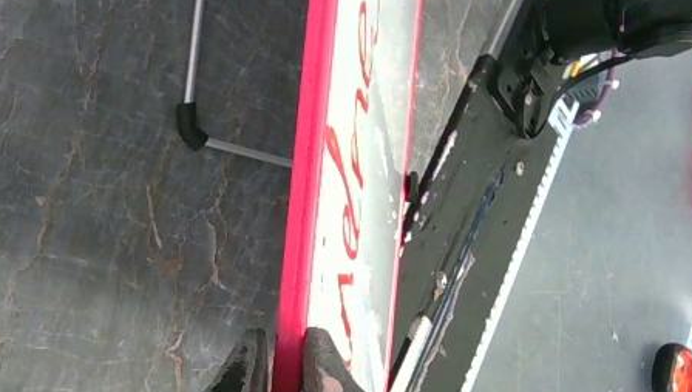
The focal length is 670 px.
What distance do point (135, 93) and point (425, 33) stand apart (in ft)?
0.774

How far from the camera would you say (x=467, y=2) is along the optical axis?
532mm

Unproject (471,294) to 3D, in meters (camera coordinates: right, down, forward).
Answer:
(0.096, 0.076, 0.520)

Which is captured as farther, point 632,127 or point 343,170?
point 632,127

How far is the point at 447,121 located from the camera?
51.2 cm

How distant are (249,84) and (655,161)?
0.523 metres

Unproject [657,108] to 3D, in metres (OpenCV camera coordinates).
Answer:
(0.330, -0.091, 0.750)

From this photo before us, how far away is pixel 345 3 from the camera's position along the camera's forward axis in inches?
6.14

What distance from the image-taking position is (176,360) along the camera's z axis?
34.8cm

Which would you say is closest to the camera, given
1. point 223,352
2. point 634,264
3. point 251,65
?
point 223,352

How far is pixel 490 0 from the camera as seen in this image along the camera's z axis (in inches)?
21.77

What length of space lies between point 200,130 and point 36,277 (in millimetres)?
118

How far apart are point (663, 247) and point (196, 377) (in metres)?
0.582

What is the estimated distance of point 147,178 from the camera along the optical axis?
343 mm

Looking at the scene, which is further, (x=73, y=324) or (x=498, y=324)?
(x=498, y=324)

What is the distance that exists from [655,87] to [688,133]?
9.4cm

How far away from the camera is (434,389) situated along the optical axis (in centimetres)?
48.7

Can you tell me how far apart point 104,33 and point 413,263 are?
0.257m

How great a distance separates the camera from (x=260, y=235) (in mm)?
390

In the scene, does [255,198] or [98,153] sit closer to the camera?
[98,153]

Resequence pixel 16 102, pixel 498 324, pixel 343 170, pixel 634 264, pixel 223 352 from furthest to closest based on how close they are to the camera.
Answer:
1. pixel 634 264
2. pixel 498 324
3. pixel 223 352
4. pixel 16 102
5. pixel 343 170

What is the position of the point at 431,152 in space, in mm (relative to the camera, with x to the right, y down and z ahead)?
(61, -31, 498)

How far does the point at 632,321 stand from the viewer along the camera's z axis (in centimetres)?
69.8
